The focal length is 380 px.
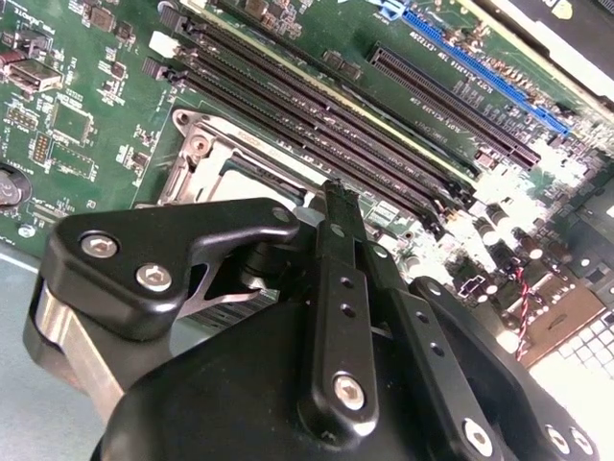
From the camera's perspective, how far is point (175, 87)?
0.17 metres

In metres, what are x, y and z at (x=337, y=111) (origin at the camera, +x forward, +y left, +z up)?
(0.165, -0.014, 0.051)

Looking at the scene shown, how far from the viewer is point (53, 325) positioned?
0.240ft

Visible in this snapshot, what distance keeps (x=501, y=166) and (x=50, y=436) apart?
0.23 meters

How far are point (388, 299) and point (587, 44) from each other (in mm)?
79

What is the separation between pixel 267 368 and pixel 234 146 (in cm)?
12.5

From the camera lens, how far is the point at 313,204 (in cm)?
15.5

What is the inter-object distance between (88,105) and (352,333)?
165mm

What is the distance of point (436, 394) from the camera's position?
0.231 ft

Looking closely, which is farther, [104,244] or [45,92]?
[45,92]

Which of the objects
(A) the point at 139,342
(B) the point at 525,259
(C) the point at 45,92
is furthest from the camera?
(B) the point at 525,259

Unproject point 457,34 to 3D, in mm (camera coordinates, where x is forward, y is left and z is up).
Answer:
(126, -51, 65)

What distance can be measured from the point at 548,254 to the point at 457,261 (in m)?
0.05

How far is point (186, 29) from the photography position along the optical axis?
142 millimetres

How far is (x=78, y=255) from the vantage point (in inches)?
2.66

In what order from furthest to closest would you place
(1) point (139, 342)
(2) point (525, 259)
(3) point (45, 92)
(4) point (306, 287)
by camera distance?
(2) point (525, 259), (3) point (45, 92), (4) point (306, 287), (1) point (139, 342)

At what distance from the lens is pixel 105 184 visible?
0.630 feet

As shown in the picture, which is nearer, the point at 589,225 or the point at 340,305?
the point at 340,305

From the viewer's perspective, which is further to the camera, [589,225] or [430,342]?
[589,225]

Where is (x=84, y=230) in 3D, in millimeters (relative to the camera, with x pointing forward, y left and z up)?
(73, 43, 0)

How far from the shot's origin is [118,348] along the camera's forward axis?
0.07 m

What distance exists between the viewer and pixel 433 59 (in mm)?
158

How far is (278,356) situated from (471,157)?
0.15 m
